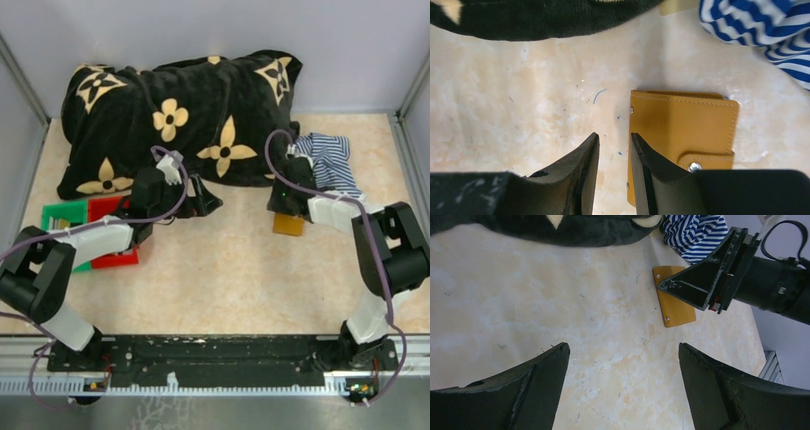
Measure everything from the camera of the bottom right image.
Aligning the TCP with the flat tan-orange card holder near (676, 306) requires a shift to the right.
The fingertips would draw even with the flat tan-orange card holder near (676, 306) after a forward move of 16 centimetres.
